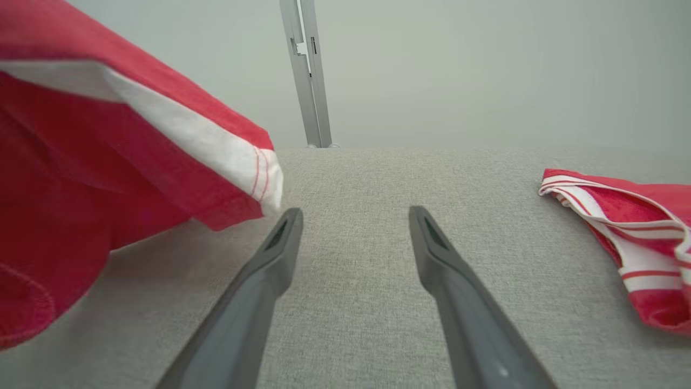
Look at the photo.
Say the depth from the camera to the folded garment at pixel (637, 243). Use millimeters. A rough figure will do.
183 millimeters
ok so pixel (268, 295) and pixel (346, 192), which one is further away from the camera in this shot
Pixel (346, 192)
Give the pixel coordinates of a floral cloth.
This image doesn't seem to have a floral cloth in it.
